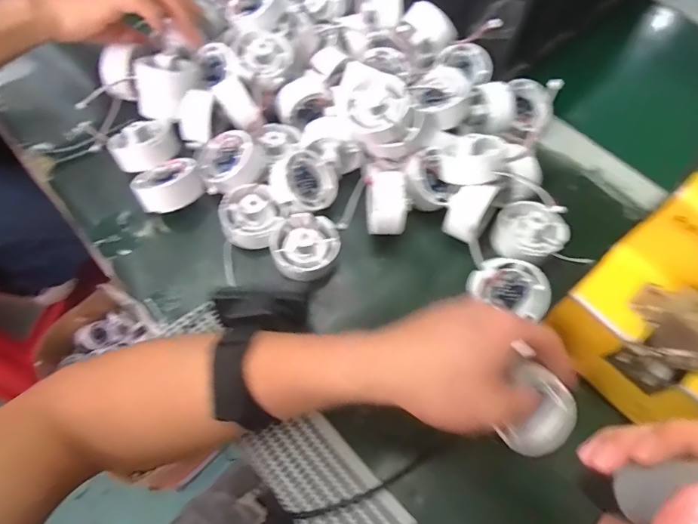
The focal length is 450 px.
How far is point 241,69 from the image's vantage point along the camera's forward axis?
16.58 inches

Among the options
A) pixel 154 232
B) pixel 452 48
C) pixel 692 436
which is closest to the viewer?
pixel 692 436

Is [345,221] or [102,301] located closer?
[345,221]

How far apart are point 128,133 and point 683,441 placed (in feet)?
1.500

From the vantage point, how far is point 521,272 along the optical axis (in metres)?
0.350

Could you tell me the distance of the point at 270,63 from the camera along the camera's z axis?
432 millimetres

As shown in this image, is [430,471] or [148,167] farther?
[148,167]

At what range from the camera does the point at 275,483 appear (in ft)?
0.980

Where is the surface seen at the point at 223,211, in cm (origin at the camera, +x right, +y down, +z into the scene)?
(-11.0, -4.5, 39.2)

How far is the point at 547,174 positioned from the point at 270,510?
0.451 m

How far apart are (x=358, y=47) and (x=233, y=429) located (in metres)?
0.389

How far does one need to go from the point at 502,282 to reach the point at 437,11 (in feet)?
0.973

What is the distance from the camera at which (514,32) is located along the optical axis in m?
0.436

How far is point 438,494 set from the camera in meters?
0.322

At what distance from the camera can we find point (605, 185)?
0.441 m

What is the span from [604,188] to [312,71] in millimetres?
310

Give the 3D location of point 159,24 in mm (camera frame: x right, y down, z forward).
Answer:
(-187, -235, 442)

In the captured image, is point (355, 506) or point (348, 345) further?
point (355, 506)

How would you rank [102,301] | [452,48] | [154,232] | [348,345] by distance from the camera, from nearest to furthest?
[348,345]
[154,232]
[452,48]
[102,301]

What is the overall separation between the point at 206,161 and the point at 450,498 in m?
0.348

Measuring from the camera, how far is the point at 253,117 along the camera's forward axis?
16.53 inches

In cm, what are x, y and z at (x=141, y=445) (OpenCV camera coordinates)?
(-13.0, 11.4, 27.9)

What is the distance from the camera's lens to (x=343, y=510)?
0.299 metres
